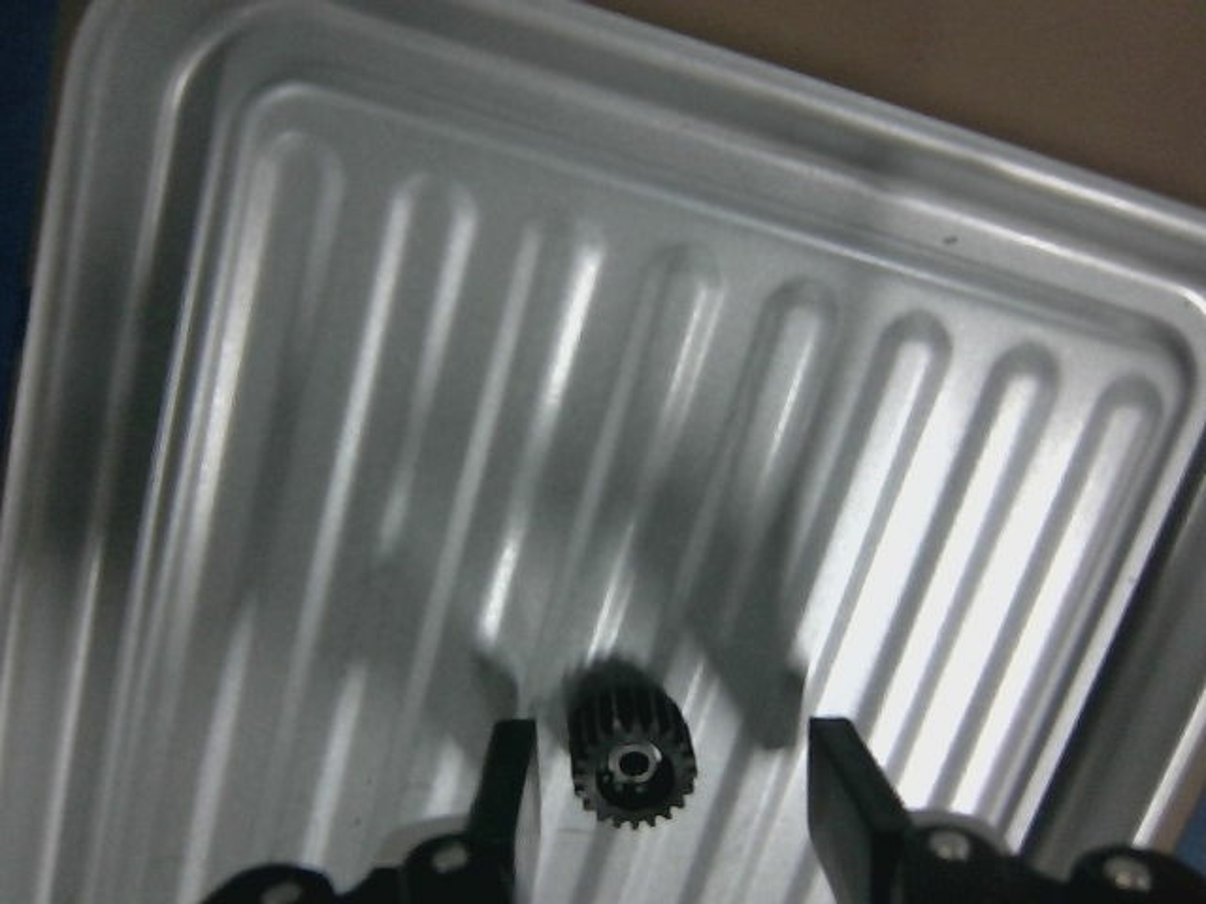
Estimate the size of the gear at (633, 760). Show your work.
True span ≈ 2.3 cm
Opposite edges: (622, 684), (642, 822)
Span in the image = sqrt((642 - 622)^2 + (822 - 684)^2) = 139 px
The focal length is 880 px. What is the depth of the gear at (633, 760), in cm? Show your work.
Distance = focal length * true span / span in the image = 880 * 2.3 / 139 = 14.6 cm
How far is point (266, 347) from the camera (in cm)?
13.7
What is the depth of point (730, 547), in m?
0.151
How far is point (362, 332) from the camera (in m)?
0.138
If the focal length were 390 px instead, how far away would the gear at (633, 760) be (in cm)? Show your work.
Distance = focal length * true span / span in the image = 390 * 2.3 / 139 = 6.5 cm
